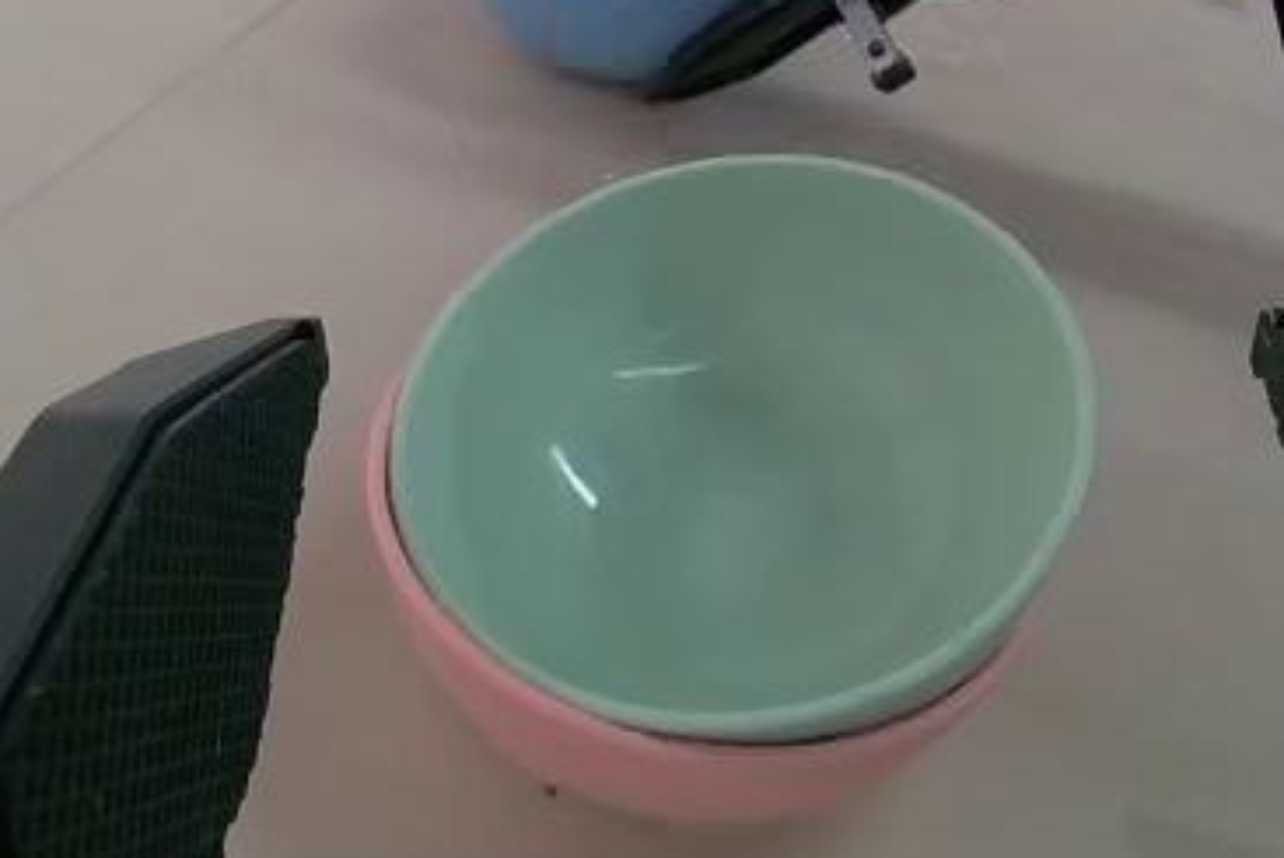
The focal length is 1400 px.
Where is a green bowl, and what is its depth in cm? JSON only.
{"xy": [743, 460], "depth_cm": 30.3}
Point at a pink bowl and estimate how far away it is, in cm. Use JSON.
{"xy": [673, 779], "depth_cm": 22.0}
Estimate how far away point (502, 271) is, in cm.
28.3
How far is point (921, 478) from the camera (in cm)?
28.2
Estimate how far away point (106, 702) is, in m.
0.067
